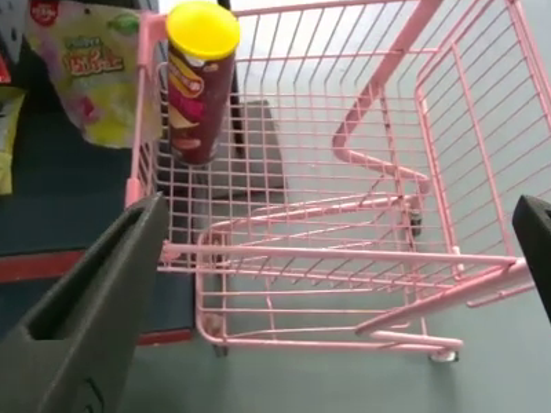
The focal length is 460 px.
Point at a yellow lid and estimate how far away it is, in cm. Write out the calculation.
Position in the image: (203, 24)
Endpoints: (167, 30), (238, 30)
Size in the image = 238 - 167 = 71 px
Real size ~ 6.6 cm
Depth = focal length * real size / size in the image = 460 * 6.6 / 71 = 42.8 cm
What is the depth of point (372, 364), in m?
1.130
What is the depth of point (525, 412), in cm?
112.9
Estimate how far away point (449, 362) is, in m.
1.150
